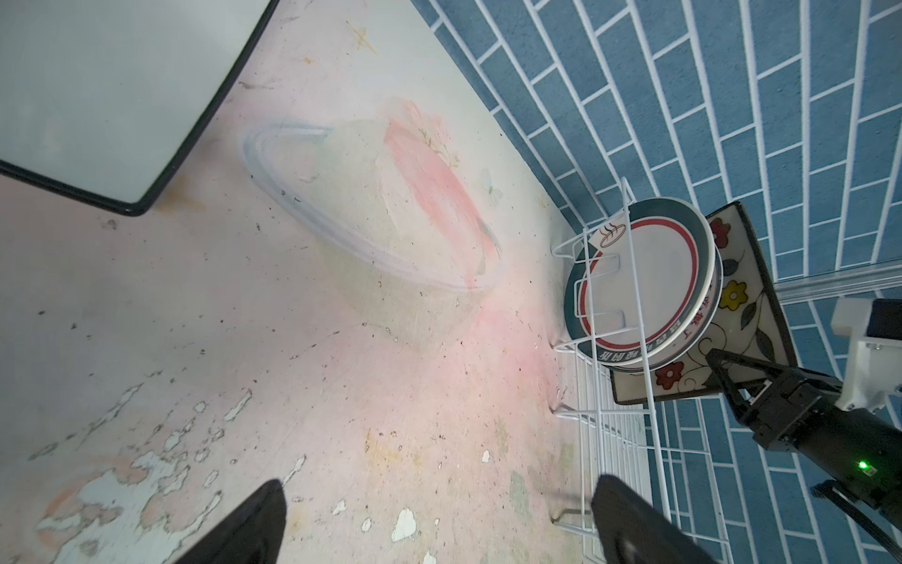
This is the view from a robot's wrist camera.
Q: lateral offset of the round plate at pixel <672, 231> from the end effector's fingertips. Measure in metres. 0.258 m to the right to line up with the round plate at pixel <672, 231>.
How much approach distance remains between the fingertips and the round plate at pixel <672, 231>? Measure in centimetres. Approximately 28.4 cm.
